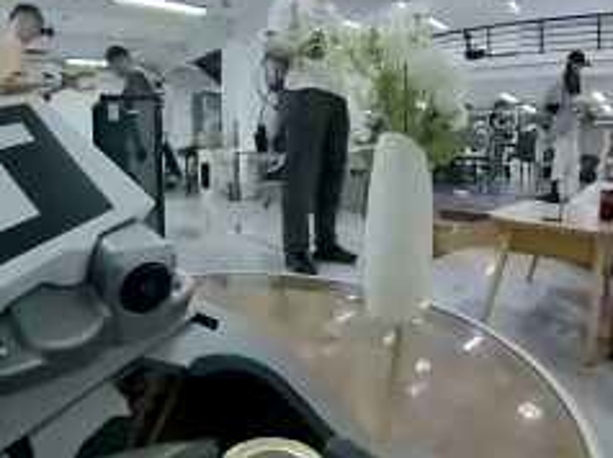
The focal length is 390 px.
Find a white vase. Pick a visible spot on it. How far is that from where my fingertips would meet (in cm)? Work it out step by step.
Where the fingertips would meet: pixel (248, 435), depth ≈ 10.7 cm
White vase: pixel (403, 189), depth ≈ 40.3 cm
Forward = object depth - fingertip depth = 40.3 - 10.7 = 29.6 cm
Right of the fingertips ≈ 14.7 cm
Down from the fingertips ≈ -12.1 cm
Straight-line distance = √(forward² + right² + down²) = √(29.6² + 14.7² + (-12.1)²) = 35.2 cm
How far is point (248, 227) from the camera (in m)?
3.674
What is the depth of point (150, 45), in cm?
523.1
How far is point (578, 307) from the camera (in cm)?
159.8
